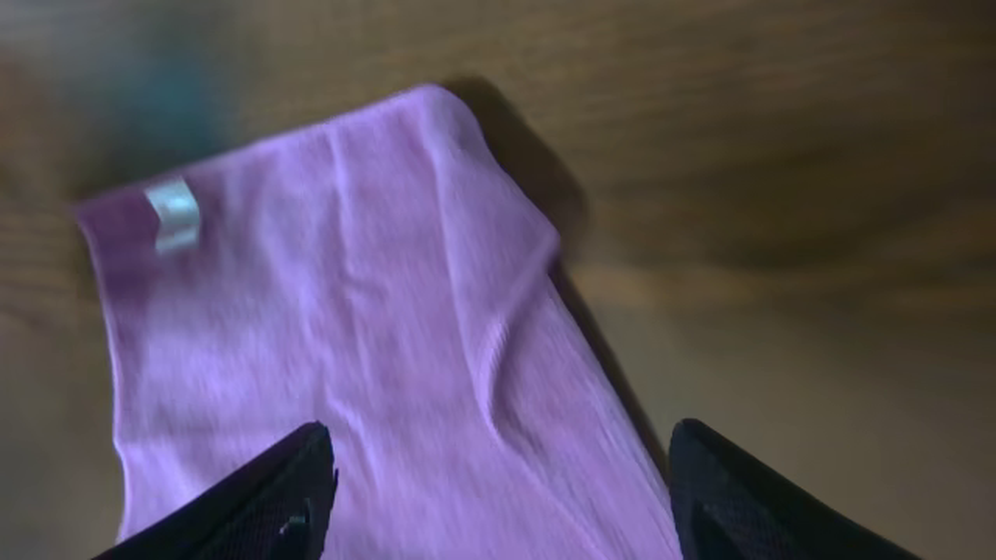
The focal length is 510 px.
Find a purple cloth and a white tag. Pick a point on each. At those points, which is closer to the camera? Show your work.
Purple cloth: pixel (358, 311), depth ≈ 22.4 cm
White tag: pixel (171, 196), depth ≈ 25.7 cm
Comparison: 22.4 < 25.7
Answer: purple cloth
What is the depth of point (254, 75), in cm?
26.5
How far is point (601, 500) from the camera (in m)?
0.177
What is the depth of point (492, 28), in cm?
22.0
